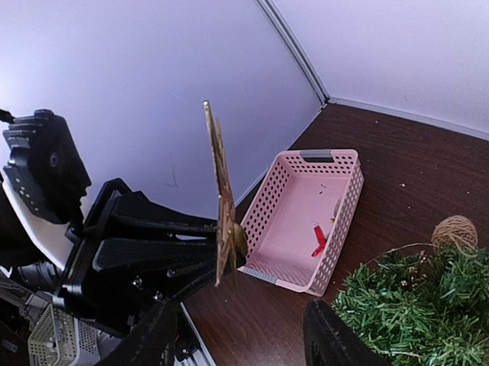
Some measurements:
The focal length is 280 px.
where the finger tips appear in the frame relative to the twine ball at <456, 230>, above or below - below
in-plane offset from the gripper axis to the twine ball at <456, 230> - right by 23.0 cm, down by 6.0 cm
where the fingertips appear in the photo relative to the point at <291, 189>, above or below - below
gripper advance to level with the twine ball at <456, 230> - 11.5 cm
